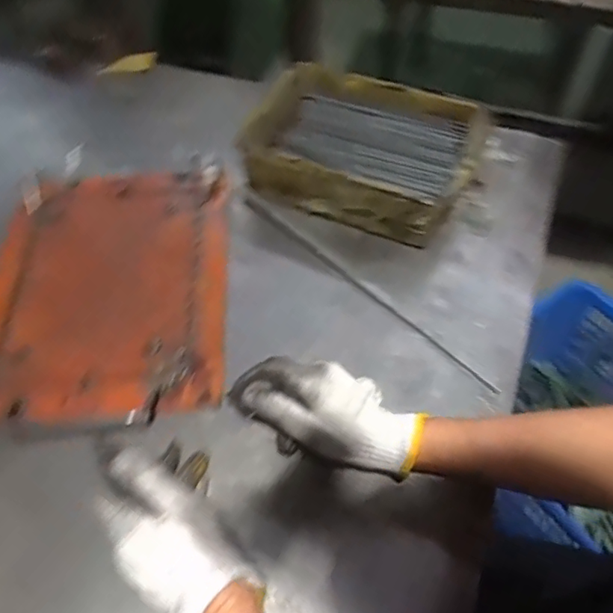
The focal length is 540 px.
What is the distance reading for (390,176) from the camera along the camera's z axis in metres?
0.594

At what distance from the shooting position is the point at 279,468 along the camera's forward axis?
1.483 ft

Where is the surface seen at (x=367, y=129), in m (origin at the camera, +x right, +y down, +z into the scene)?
(0.071, -0.205, 0.624)

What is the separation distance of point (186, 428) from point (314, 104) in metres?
0.408

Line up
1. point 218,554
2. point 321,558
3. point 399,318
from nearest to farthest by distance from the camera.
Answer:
point 218,554 → point 321,558 → point 399,318

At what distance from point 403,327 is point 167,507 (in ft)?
0.897

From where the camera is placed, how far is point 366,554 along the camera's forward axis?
16.55 inches

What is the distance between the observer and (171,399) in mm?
482

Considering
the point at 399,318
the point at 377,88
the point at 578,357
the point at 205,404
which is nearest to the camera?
the point at 205,404

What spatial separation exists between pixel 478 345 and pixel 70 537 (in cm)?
39.7

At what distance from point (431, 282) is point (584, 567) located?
0.284 m

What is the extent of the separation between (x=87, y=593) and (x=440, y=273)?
0.426m

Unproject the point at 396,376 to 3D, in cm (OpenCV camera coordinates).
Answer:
(8.4, 6.5, 50.3)

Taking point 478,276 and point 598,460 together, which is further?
point 478,276

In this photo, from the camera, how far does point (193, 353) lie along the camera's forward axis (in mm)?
511

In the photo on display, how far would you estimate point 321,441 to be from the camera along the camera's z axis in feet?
1.372

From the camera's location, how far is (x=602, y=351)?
108.6cm

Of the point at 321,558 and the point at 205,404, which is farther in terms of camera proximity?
the point at 205,404

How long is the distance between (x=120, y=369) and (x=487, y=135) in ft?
1.586

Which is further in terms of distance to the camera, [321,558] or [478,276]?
[478,276]

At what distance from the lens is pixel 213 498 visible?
44.0 cm

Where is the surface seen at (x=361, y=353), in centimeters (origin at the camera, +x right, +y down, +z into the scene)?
(5.3, 4.5, 51.3)

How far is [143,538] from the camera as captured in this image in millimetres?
358
